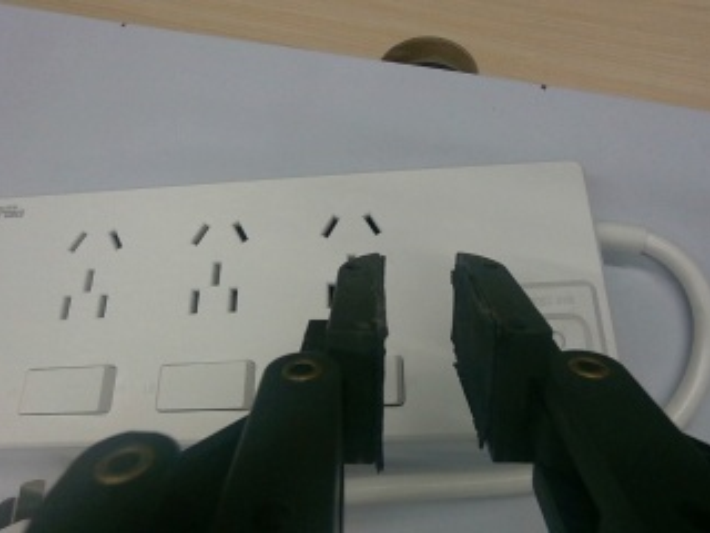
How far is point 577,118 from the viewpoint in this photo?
18.7 cm

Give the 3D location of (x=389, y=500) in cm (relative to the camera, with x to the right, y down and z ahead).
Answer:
(1.0, 6.7, 13.8)

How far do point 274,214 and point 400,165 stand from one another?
2.27 inches

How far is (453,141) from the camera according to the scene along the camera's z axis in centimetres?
19.1

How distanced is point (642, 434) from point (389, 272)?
0.098 m

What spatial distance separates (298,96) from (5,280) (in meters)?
0.130

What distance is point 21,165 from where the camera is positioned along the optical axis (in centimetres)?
21.6

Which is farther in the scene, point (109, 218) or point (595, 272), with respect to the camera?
point (109, 218)

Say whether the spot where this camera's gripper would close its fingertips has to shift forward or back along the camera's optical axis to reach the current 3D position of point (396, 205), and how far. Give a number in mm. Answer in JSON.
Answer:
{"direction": "forward", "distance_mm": 46}

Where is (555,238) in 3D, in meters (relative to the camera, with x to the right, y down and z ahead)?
(0.062, -0.009, 0.146)

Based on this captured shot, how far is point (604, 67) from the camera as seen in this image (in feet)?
0.727

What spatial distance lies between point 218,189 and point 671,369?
162mm

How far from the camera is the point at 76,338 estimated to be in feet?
0.514

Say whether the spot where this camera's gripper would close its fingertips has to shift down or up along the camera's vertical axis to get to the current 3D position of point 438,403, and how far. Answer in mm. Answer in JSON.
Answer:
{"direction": "down", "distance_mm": 32}

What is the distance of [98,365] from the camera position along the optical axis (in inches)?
5.97

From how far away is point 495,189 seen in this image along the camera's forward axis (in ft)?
0.507

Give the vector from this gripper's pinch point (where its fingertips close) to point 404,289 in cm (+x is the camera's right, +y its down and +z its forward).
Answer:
(0.1, 0.1, 3.5)

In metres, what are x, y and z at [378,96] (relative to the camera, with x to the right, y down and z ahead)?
(0.010, -0.072, 0.204)

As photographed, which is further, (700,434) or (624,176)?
(624,176)

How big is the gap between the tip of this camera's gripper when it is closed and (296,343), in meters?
0.049

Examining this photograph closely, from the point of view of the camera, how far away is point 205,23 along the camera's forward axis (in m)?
0.263

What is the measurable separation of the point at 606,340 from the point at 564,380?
7.9cm

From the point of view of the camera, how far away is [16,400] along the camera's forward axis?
152mm

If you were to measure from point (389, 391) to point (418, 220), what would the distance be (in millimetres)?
54

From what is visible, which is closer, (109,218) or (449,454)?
(449,454)
